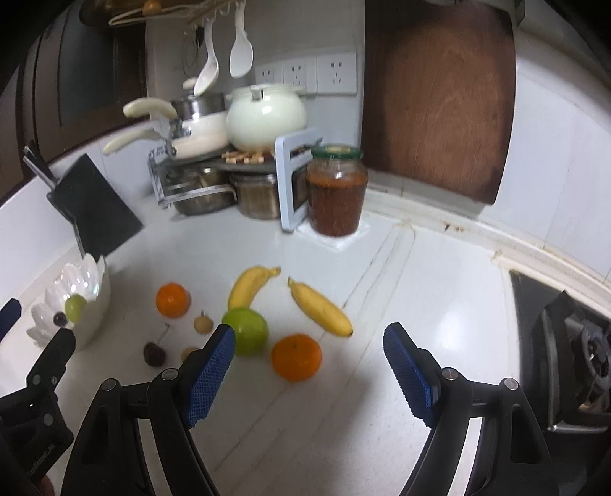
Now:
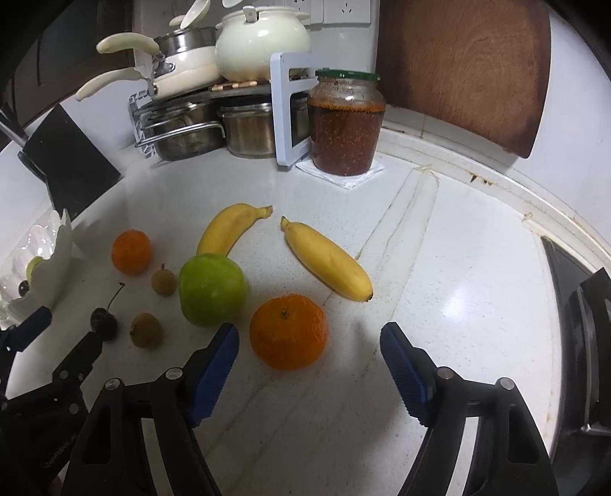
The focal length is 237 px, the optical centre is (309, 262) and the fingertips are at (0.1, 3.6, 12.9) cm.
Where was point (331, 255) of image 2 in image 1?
[324, 307]
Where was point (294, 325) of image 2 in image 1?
[300, 351]
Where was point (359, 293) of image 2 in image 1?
[343, 332]
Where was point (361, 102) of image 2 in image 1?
[348, 178]
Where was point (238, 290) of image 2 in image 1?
[262, 332]
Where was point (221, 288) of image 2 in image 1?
[251, 331]
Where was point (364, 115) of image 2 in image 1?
[350, 189]
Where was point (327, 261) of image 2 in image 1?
[321, 311]
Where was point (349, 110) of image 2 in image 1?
[338, 186]
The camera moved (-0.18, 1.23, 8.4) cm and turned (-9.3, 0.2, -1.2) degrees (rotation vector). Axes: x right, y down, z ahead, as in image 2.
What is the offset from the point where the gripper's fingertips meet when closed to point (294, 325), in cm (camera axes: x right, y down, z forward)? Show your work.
Match in image 1: (300, 351)
Lens distortion: too large to triangulate
Estimated depth ≈ 12.5 cm
Right of the camera = (x - centre x) · depth / focal length = (294 - 309) · 12.5 / 237 = -0.8 cm
Down from the camera = (y - centre y) · depth / focal length = (325 - 262) · 12.5 / 237 = 3.3 cm
From the fingertips = (right, down, depth) - fingertips = (-0.8, 3.3, 12.5) - (0.1, 3.6, 12.9) = (-0.9, -0.3, -0.4) cm
Would closing now pinch that exact spot? yes
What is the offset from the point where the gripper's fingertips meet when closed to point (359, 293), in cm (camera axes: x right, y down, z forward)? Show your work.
Match in image 1: (343, 332)
Lens distortion: small
Without the rotation = (343, 332) rotated by (9.3, -0.2, 1.2) degrees = (340, 292)
Disparity in x = 340 - 359 = -19 px
Pixels from centre = 340 - 309 = 31 px
Depth = (focal length · move right - pixels from centre · move ahead) / disparity = (237 · (-0.18) - 31 · 8.4) / (-19) = (-42.66 - 260.4) / (-19) = -303.06 / (-19) = 16.0 cm
Right of the camera = (x - centre x) · depth / focal length = (359 - 309) · 16.0 / 237 = 3.4 cm
Down from the camera = (y - centre y) · depth / focal length = (293 - 262) · 16.0 / 237 = 2.1 cm
From the fingertips = (right, down, depth) - fingertips = (3.4, 2.1, 16.0) - (0.1, 3.6, 12.9) = (3.3, -1.5, 3.1) cm
Would closing now pinch that exact spot? no
